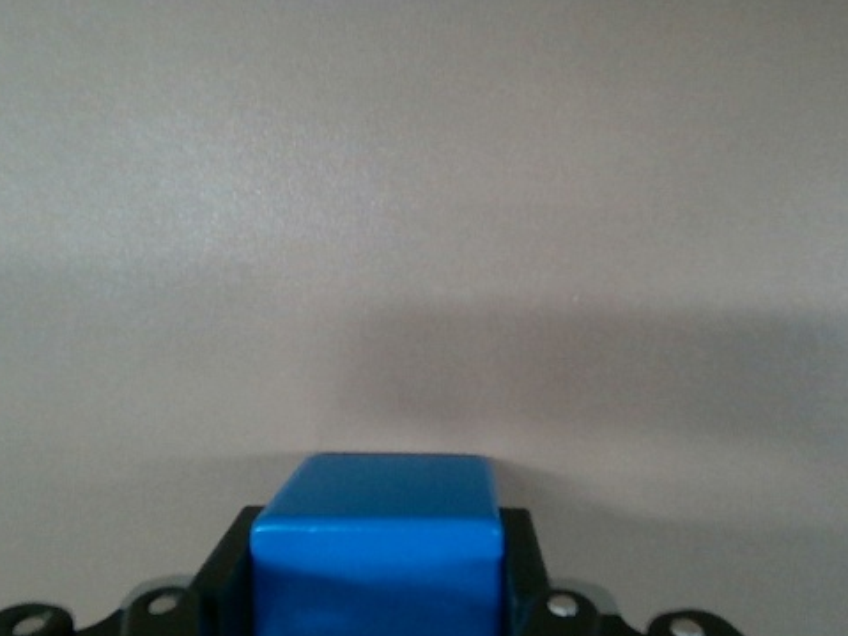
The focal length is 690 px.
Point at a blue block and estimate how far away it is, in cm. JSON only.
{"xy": [377, 550], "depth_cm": 12.9}
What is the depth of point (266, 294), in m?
0.18
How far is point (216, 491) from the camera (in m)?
0.18
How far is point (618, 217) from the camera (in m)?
0.17
